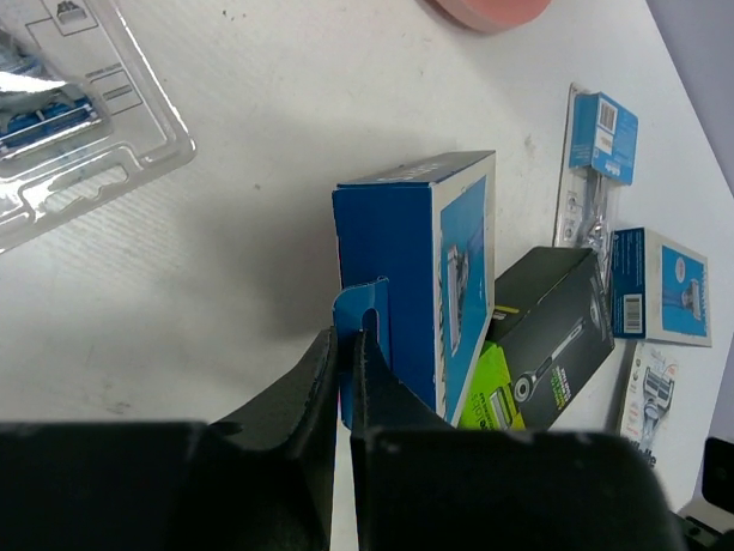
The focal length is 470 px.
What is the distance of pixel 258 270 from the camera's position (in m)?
0.260

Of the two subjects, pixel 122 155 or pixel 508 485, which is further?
pixel 122 155

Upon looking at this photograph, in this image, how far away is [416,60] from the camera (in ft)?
1.045

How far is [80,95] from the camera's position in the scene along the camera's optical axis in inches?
7.87

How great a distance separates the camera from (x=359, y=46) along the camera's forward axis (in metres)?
0.291

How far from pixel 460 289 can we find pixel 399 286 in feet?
0.179

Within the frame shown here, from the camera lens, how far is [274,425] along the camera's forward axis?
0.246ft

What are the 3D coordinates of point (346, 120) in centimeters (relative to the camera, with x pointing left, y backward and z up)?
(1.2, -28.8, 9.4)

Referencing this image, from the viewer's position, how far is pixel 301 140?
271mm

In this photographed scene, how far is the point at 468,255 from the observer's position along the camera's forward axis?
21.6cm

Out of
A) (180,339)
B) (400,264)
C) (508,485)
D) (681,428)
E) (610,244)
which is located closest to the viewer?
(508,485)

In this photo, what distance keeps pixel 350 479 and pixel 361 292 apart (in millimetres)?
101

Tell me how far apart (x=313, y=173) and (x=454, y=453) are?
0.845 feet

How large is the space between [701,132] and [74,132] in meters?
0.720

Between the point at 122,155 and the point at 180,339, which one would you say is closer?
the point at 122,155

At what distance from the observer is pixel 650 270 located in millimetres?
468

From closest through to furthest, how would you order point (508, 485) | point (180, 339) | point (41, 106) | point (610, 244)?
point (508, 485) < point (41, 106) < point (180, 339) < point (610, 244)

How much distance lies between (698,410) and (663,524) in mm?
827

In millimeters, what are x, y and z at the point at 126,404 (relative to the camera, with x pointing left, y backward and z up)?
(116, -224, -62)

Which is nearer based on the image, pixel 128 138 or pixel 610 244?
pixel 128 138

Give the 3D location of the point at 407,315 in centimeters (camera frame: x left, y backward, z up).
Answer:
(-1.4, -15.8, -1.3)

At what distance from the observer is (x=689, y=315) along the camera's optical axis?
527 mm

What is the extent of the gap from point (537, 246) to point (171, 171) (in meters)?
0.308
